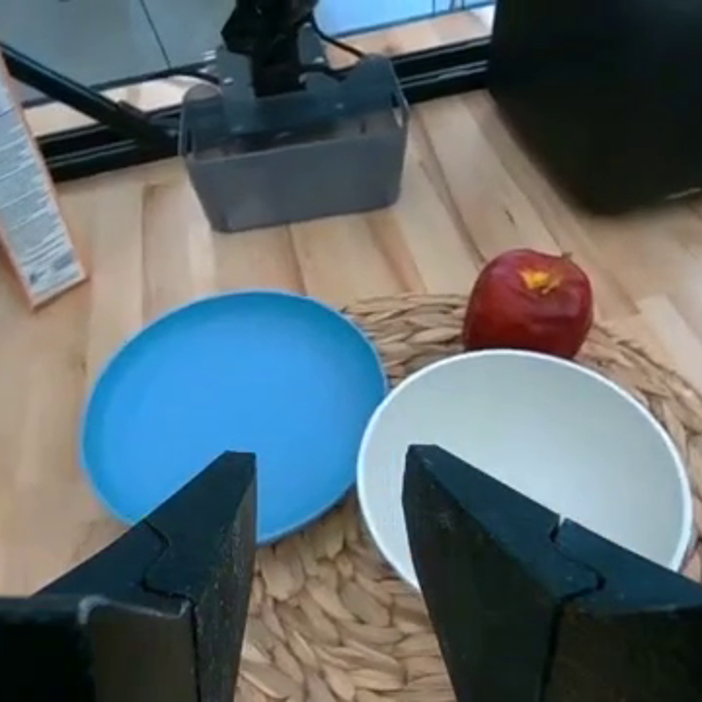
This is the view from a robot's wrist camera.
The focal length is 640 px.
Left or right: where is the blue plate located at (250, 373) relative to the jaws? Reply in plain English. Should be left.
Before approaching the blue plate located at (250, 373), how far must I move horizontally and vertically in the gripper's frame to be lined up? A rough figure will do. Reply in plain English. You'd move 0.03 m to the left and 0.11 m down.
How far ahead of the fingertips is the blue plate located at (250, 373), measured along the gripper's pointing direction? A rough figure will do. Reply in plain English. The blue plate located at (250, 373): 0.32 m.
